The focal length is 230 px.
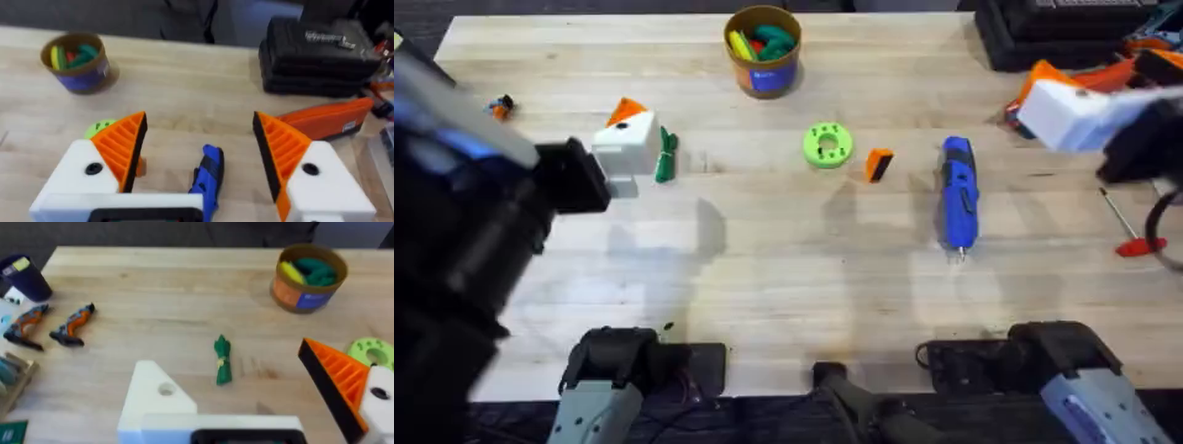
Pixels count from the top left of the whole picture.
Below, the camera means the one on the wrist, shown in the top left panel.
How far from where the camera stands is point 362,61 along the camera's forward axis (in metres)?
0.48

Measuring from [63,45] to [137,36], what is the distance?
1.58 meters

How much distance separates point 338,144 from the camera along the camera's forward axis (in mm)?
494

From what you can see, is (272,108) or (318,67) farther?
(272,108)

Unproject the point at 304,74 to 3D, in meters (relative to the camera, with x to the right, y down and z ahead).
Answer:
(0.243, -0.077, 0.523)

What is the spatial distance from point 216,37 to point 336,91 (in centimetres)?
116.0

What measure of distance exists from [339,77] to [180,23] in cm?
137.1

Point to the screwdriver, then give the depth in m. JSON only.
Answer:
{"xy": [209, 176], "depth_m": 0.410}

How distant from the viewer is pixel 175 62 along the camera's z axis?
63.9 centimetres

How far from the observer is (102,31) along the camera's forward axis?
2166mm

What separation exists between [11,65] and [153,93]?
0.41 m

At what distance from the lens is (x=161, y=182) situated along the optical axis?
0.44 m

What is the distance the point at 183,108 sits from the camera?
542 millimetres

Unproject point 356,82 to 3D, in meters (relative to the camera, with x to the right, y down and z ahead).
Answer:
(0.369, -0.058, 0.528)

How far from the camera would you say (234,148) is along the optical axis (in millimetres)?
484

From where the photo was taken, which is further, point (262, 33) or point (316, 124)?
point (262, 33)

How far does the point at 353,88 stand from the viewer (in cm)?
53.9

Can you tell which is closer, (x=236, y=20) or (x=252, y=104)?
(x=252, y=104)

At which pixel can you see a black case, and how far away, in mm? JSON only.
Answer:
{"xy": [314, 56], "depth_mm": 484}
